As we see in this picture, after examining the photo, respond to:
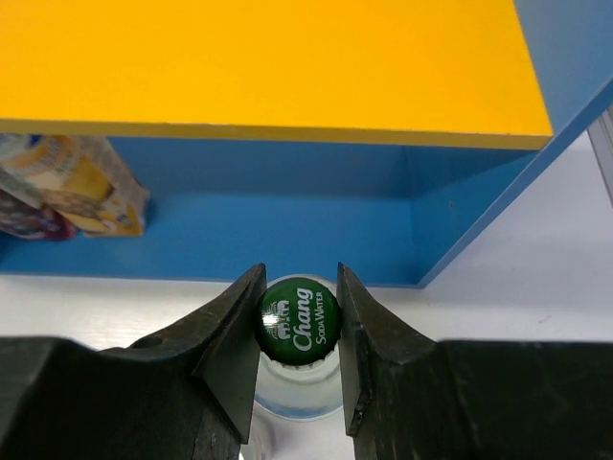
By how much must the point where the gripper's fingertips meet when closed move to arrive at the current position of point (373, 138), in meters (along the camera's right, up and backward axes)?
(0.036, 0.065, -0.045)

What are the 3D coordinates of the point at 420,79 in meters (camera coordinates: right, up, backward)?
(0.058, 0.081, -0.204)

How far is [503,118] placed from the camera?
7.59 inches

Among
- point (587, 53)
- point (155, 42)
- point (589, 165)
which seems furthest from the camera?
point (589, 165)

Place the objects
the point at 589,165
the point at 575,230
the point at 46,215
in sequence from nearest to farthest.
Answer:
the point at 46,215 → the point at 575,230 → the point at 589,165

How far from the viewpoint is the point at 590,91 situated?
0.548 feet

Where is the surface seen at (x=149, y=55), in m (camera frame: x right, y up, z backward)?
(-0.093, 0.097, -0.210)

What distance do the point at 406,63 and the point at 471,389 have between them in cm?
21.0

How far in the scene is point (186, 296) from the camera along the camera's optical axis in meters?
0.428

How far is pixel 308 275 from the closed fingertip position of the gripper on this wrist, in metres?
0.021

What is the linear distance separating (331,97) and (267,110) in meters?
0.035

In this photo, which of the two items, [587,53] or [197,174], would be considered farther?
[197,174]

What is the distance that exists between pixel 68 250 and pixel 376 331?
1.529 feet

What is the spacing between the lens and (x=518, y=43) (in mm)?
216

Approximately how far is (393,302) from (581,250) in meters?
0.249

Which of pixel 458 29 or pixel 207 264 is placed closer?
pixel 458 29

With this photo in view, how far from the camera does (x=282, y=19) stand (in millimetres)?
223

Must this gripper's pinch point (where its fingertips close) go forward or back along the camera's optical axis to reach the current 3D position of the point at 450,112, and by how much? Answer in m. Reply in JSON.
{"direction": "forward", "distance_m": 0.045}

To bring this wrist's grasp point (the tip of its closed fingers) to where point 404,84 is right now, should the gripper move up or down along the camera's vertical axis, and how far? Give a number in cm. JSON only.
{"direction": "up", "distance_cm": 9.6}

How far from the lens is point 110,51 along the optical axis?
0.211 metres

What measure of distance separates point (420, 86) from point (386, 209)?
0.272 metres

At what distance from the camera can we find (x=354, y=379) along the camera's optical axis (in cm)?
3.2

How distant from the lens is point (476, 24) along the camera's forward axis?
22.3 cm

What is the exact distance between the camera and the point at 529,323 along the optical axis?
1.383 feet

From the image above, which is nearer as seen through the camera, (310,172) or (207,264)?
(207,264)

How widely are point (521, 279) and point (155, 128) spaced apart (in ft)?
1.400

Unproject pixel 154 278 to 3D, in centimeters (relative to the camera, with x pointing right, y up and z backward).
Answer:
(-18.4, -5.8, -43.2)
